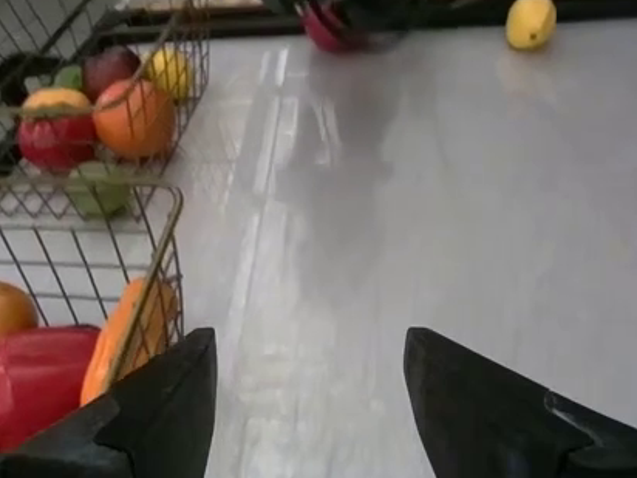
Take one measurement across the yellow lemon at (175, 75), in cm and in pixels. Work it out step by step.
Real span ≈ 5.7 cm
Opposite edges: (154, 54), (191, 91)
Apparent span = √((191 - 154)² + (91 - 54)²) = 52 px
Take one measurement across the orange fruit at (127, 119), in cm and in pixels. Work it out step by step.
Real span ≈ 7.5 cm
Opposite edges: (95, 119), (175, 119)
Apparent span = 175 - 95 = 80 px
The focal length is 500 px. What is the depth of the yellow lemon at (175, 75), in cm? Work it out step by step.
Distance from the camera = focal length × real span / apparent span = 500 × 5.7 / 52 = 54.8 cm
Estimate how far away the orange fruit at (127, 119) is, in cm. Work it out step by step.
Distance from the camera = focal length × real span / apparent span = 500 × 7.5 / 80 = 46.9 cm
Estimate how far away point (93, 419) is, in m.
0.066
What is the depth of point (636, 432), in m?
0.062
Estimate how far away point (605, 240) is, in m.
0.366
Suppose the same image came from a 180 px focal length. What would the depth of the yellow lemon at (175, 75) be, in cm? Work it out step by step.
Distance from the camera = focal length × real span / apparent span = 180 × 5.7 / 52 = 19.7 cm
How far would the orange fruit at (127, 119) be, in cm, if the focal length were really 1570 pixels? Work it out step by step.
Distance from the camera = focal length × real span / apparent span = 1570 × 7.5 / 80 = 147.2 cm
